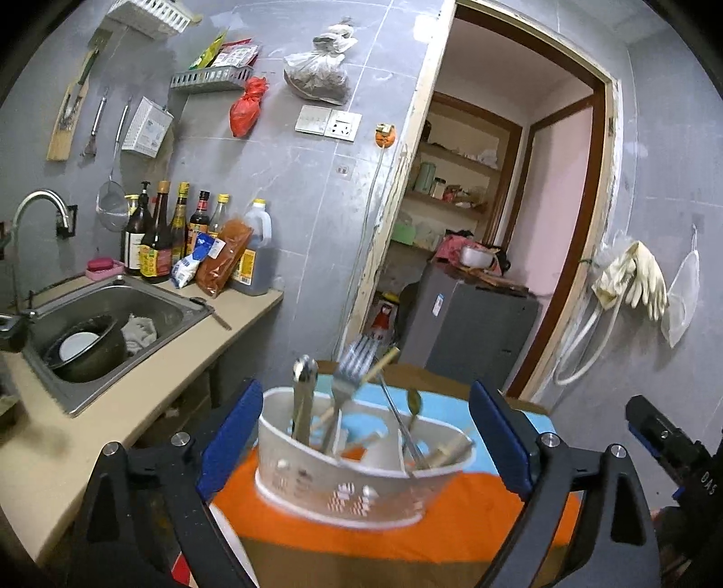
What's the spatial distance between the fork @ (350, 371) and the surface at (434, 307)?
1096 mm
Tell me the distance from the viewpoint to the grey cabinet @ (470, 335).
1188 mm
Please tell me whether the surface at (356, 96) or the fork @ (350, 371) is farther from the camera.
the surface at (356, 96)
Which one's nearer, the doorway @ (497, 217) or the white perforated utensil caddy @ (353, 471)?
the white perforated utensil caddy
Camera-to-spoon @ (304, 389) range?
228 mm
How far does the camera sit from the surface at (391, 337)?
1829 mm
